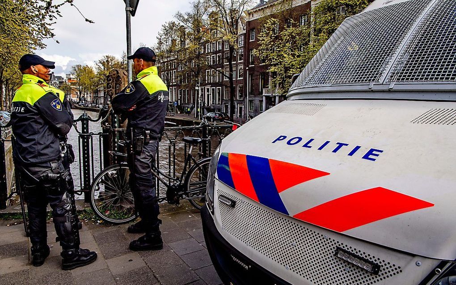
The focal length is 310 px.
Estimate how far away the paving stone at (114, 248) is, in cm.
335.7
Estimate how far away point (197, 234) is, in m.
3.779
